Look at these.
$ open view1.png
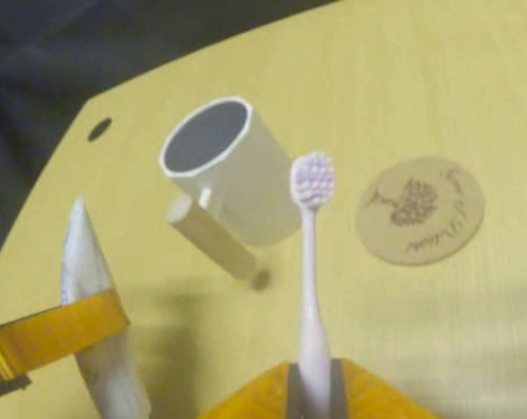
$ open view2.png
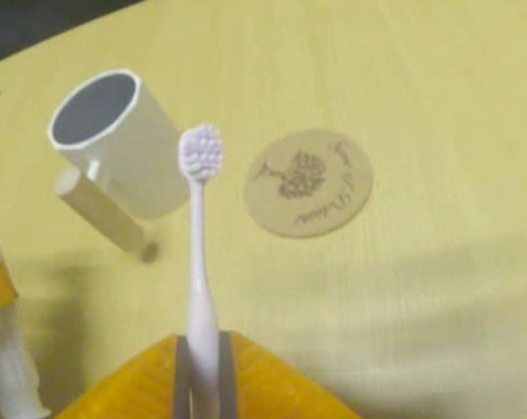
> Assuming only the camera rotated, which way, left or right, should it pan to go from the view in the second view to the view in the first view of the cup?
left
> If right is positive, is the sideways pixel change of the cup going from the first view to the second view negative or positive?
negative
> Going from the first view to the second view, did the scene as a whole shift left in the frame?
yes
